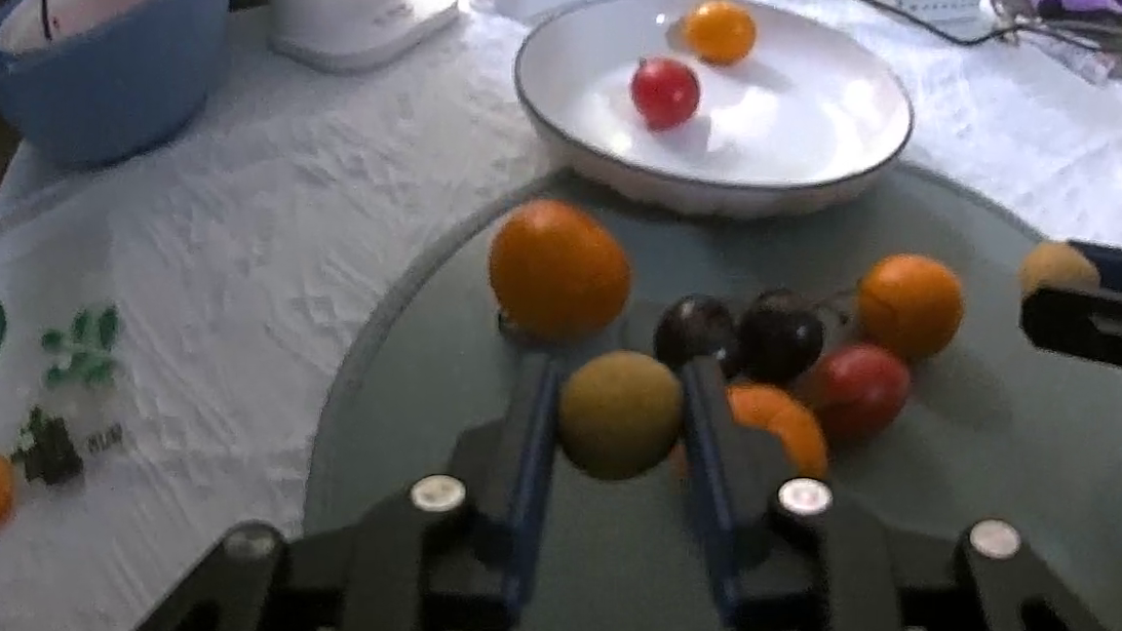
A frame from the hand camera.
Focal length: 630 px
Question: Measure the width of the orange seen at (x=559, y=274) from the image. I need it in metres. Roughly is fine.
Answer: 0.04 metres

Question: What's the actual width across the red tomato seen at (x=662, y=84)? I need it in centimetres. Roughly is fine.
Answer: 3 centimetres

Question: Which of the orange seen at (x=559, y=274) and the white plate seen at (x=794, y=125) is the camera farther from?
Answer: The white plate

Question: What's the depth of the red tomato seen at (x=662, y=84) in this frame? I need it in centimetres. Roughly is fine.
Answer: 26 centimetres

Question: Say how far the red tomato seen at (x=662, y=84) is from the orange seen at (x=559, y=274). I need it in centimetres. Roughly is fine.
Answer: 11 centimetres

